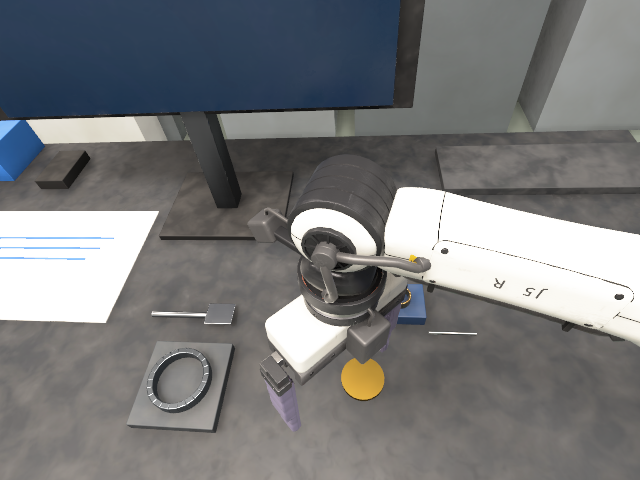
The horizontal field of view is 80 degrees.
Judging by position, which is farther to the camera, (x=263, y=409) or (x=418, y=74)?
(x=418, y=74)

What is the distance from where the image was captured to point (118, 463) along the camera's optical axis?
57.4cm

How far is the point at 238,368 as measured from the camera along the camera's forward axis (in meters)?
0.66

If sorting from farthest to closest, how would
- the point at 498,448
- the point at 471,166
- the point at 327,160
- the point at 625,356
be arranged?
the point at 471,166, the point at 625,356, the point at 498,448, the point at 327,160

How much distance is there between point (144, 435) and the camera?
596mm

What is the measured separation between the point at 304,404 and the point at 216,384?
146mm

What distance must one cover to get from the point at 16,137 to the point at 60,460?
0.90 m

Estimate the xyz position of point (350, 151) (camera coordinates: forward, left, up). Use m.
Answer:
(1.022, -0.082, 0.237)

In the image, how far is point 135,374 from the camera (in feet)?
2.17

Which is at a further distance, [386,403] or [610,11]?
[610,11]

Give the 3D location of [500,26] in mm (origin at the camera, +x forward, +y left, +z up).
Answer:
(1838, -870, 1029)

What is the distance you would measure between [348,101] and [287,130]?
1802mm

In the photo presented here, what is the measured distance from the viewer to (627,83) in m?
2.01

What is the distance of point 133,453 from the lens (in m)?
0.58

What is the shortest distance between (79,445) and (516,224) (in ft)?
2.29

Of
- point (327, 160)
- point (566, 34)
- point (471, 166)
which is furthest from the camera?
point (566, 34)

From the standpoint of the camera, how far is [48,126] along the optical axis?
221.2cm

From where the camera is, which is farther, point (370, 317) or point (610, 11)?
point (610, 11)

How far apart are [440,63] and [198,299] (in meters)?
1.84

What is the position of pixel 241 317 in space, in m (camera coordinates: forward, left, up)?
(0.719, 0.148, -0.146)

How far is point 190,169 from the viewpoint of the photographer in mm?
1026

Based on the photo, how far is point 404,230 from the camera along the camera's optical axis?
21.8 centimetres

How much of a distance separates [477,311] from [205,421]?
0.49m
